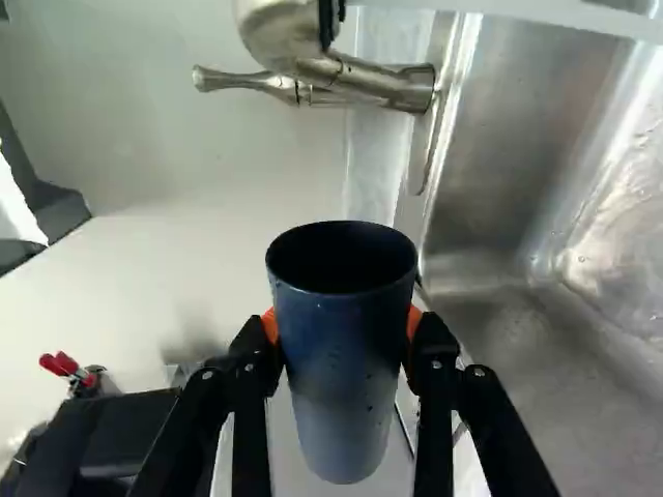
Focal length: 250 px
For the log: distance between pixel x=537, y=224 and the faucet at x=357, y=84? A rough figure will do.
They're about 31 cm apart.
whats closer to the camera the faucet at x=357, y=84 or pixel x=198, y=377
Pixel x=198, y=377, it seems.
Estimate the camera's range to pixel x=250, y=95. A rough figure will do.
The camera is 36 cm from pixel x=250, y=95.
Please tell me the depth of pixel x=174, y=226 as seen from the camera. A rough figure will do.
45 cm, roughly.
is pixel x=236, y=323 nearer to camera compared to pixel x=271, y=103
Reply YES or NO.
NO.
